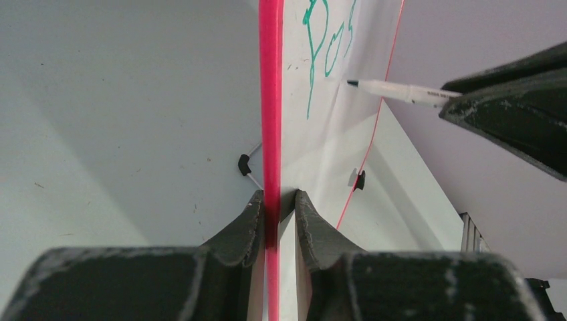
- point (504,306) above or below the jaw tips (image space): below
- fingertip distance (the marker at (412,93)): 0.098 m
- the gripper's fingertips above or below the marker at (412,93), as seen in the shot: below
